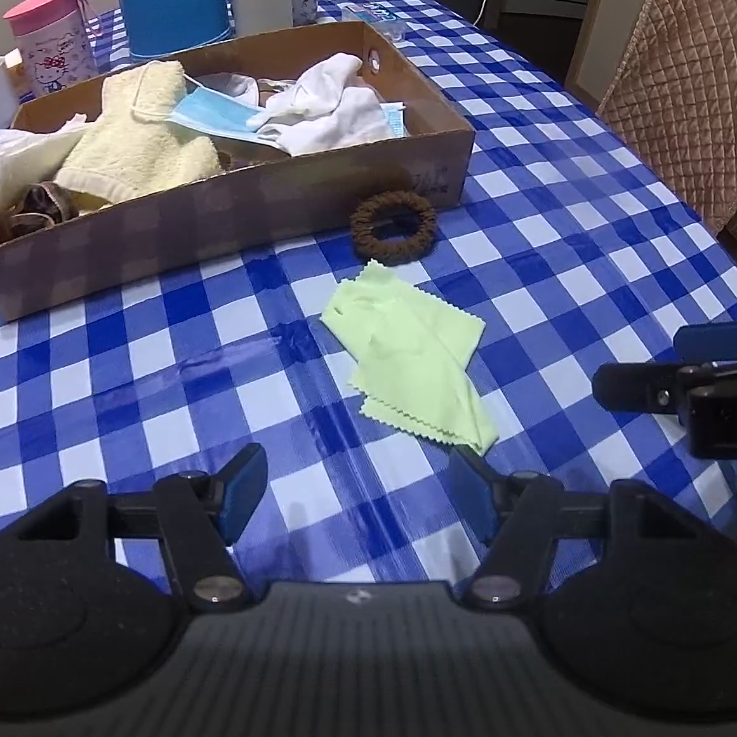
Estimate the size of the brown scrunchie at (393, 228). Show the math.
Physical size: about 4.6 cm
Edge pixels: (387, 192), (401, 263)
Apparent size = sqrt((401 - 387)^2 + (263 - 192)^2) = 72 px
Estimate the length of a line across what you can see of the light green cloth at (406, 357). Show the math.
Physical size: about 10.2 cm
Edge pixels: (322, 311), (481, 399)
Apparent size = sqrt((481 - 322)^2 + (399 - 311)^2) = 182 px
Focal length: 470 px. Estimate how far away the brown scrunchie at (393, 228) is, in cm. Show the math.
Depth = focal length * physical size / apparent size = 470 * 4.6 / 72 = 30.0 cm
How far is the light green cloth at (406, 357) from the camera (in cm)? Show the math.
Depth = focal length * physical size / apparent size = 470 * 10.2 / 182 = 26.3 cm
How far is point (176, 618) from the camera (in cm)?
5.2
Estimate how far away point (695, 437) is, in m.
0.103
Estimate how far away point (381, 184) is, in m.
0.288
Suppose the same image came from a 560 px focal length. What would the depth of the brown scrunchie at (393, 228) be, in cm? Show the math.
Depth = focal length * physical size / apparent size = 560 * 4.6 / 72 = 35.8 cm
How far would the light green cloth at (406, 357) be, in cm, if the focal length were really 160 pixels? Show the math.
Depth = focal length * physical size / apparent size = 160 * 10.2 / 182 = 9.0 cm
